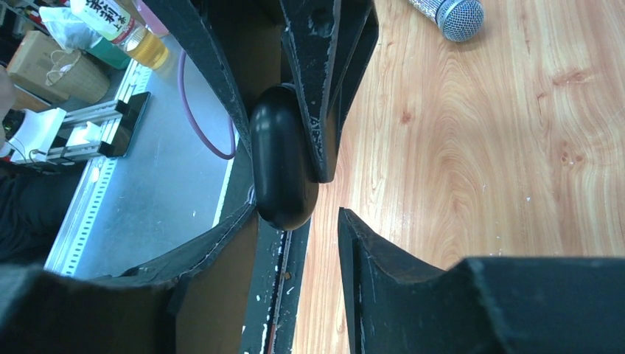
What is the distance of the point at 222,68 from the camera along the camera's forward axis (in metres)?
0.120

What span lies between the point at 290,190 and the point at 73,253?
705 mm

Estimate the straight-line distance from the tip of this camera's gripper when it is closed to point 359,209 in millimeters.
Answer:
244

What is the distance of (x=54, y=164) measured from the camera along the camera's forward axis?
0.824 m

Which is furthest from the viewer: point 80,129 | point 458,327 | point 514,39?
point 80,129

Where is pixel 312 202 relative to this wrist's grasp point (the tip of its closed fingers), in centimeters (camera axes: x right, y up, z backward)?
(0.7, 0.6, 0.5)

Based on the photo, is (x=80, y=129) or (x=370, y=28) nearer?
(x=370, y=28)

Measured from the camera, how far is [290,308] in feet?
1.272

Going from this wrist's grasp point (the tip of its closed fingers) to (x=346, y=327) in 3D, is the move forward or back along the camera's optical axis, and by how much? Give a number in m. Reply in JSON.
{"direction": "forward", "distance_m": 0.189}

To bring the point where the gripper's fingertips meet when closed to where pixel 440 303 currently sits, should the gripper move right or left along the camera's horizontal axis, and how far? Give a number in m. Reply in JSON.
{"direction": "right", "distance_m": 0.022}

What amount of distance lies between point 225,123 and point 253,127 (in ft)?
1.485

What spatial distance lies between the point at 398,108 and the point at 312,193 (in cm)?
30.4

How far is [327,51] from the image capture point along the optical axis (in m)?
0.105

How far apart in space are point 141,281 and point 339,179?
1.179 ft

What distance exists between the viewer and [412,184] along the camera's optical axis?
364mm

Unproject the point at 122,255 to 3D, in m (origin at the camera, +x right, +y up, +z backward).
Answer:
(-0.332, -0.143, -0.559)

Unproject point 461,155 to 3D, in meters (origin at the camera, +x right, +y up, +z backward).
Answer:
(0.169, 0.022, -0.351)

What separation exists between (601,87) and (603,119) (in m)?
0.036

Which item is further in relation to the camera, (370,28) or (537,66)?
(537,66)

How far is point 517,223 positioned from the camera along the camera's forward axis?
0.988ft

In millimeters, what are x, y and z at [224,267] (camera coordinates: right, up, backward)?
(-25, -27, -92)

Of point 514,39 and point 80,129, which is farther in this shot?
point 80,129

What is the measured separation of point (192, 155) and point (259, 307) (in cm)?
30.5

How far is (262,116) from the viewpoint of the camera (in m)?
0.128

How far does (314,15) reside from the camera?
96mm

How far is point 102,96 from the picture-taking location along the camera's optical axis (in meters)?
2.935

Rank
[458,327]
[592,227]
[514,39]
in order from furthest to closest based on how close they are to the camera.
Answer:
[514,39]
[592,227]
[458,327]
